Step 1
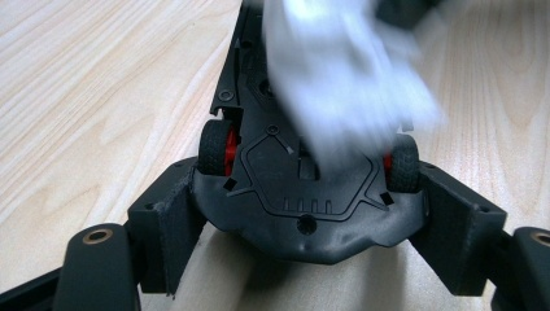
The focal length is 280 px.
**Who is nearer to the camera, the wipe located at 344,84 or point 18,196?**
wipe located at 344,84

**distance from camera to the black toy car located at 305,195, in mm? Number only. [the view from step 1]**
72

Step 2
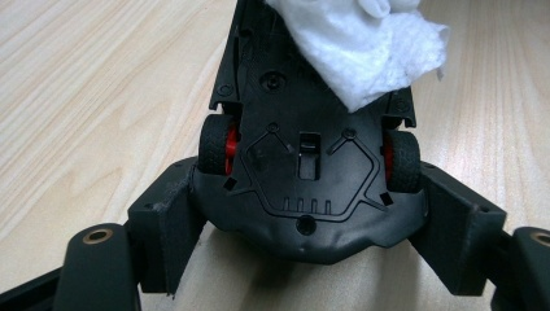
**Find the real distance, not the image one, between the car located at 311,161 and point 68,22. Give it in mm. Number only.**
204

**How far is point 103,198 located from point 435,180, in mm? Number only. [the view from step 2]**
126

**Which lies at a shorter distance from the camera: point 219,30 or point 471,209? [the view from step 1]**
point 471,209

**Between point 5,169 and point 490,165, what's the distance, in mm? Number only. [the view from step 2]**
215

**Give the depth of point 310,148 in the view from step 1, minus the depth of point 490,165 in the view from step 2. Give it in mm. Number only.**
-37

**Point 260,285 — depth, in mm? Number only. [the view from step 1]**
100

